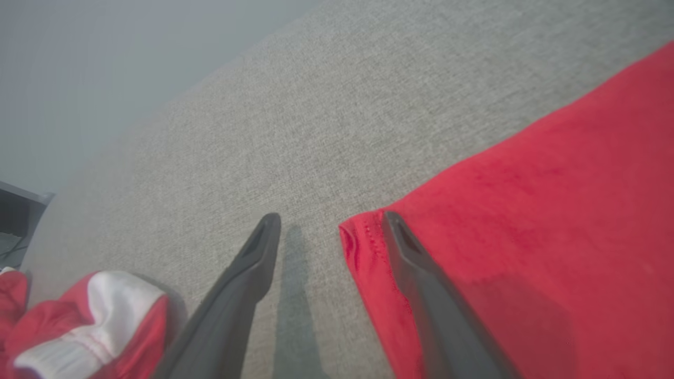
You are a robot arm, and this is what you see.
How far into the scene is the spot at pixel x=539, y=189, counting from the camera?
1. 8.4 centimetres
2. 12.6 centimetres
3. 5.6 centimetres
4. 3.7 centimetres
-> 1. 8.4 centimetres
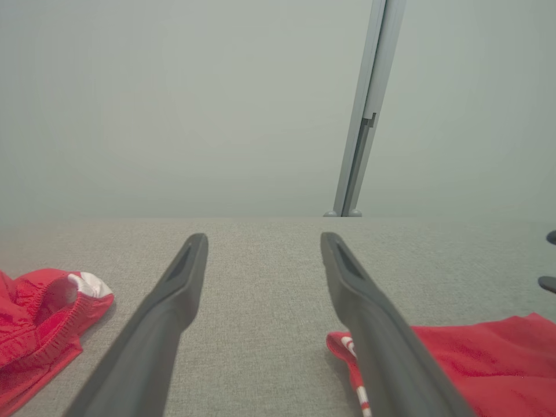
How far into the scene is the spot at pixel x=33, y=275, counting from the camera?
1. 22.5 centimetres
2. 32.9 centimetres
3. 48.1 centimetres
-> 1. 22.5 centimetres
